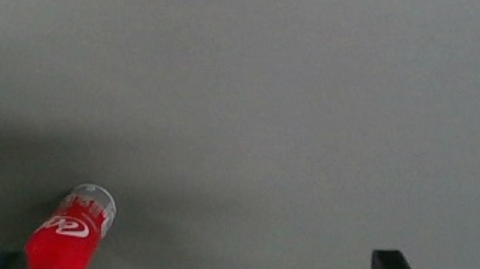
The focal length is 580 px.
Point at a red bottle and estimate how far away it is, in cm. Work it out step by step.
Location: (61, 250)
Edge pixels: (39, 226), (85, 268)
Span in pixels = sqrt((85 - 39)^2 + (268 - 226)^2) = 62 px
Real span ≈ 5.1 cm
Depth = focal length * real span / span in pixels = 580 * 5.1 / 62 = 47.7 cm
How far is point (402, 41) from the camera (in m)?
0.567
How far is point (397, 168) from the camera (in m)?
0.582
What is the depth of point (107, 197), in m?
0.581
